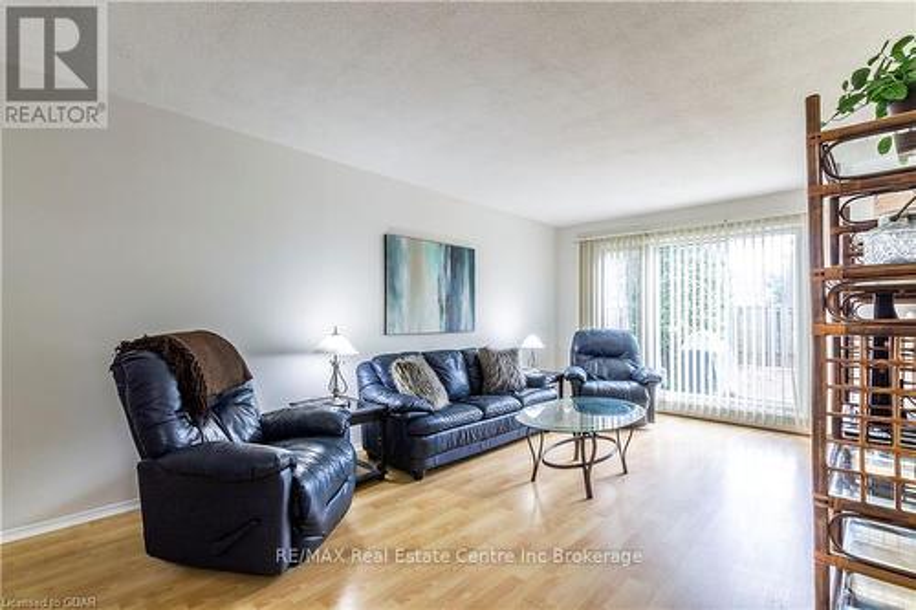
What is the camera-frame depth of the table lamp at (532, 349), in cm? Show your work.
Edges: (537, 335), (526, 368)
Real size across the line of sight ≈ 40.1 cm
Size in the image = √((537 − 526)² + (368 − 335)²) = 35 px
Focal length ≈ 450 px
Depth = focal length × real size / size in the image = 450 × 40.1 / 35 = 515.6 cm
